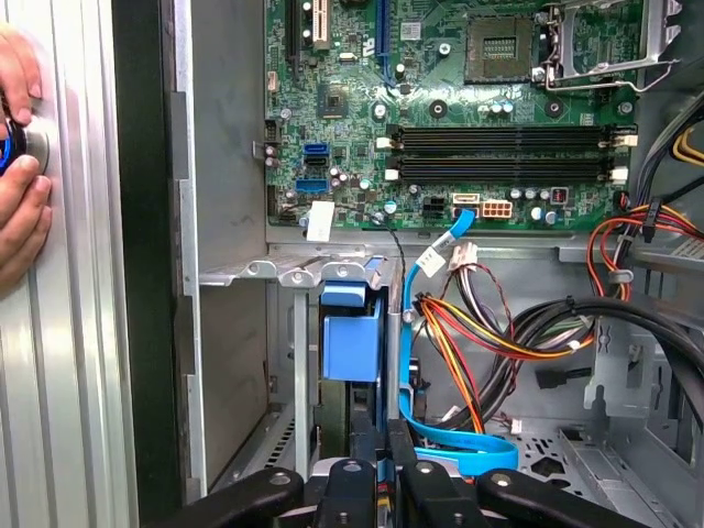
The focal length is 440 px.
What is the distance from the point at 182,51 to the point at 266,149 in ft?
0.47

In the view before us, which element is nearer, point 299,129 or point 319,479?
point 319,479

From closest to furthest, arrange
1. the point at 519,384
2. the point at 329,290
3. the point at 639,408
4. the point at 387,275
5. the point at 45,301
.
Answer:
the point at 329,290 < the point at 387,275 < the point at 639,408 < the point at 519,384 < the point at 45,301

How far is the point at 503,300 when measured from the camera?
30.9 cm

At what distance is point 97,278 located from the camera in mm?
360

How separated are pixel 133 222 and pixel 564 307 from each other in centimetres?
23.5

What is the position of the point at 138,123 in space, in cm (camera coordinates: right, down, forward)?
(-7.8, -5.3, 15.7)

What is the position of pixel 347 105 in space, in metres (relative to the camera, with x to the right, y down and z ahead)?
(-0.004, -0.114, 0.300)

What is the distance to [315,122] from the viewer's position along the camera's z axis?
0.30 meters

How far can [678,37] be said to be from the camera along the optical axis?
24.7 cm

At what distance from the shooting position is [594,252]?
11.42 inches

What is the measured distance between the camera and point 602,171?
27.9cm

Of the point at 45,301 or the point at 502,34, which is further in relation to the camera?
the point at 45,301

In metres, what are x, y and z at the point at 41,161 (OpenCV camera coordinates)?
(-0.252, -0.088, 0.348)

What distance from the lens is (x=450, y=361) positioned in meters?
0.25

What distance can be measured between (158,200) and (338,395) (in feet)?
0.34

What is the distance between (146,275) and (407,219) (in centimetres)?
18.6

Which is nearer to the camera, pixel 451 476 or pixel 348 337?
pixel 451 476

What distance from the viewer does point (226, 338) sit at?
25.6cm

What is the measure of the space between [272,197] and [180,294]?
15.3cm

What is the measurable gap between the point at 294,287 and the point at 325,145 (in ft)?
0.51

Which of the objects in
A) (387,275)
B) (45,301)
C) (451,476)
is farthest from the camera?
(45,301)

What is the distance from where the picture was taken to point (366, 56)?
0.968 feet
